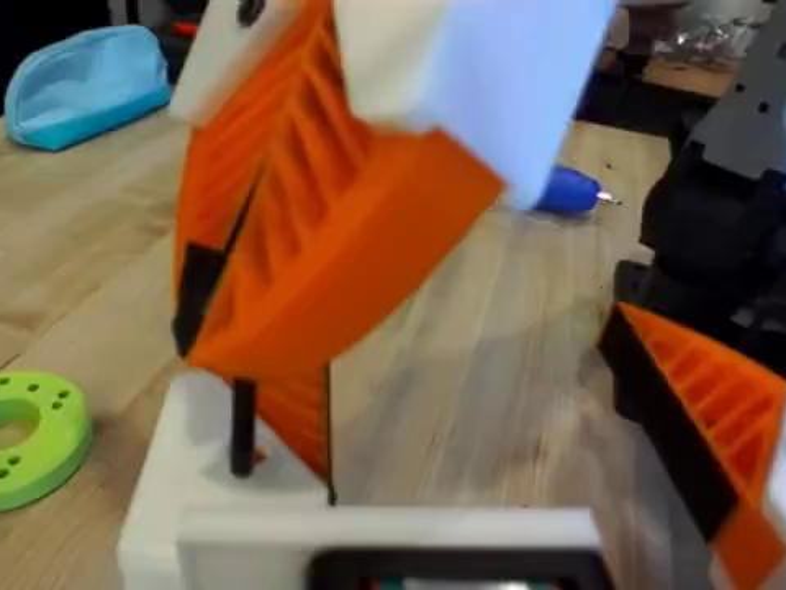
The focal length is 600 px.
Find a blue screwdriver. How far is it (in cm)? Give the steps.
Location: (565, 187)
Edge pixels: (570, 217), (589, 177)
Apparent size = sqrt((589 - 570)^2 + (217 - 177)^2) = 44 px
Physical size ≈ 4.2 cm
Depth = focal length * physical size / apparent size = 600 * 4.2 / 44 = 57.3 cm
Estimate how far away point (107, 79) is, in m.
0.681
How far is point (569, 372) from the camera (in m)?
0.425
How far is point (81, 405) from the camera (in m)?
0.342
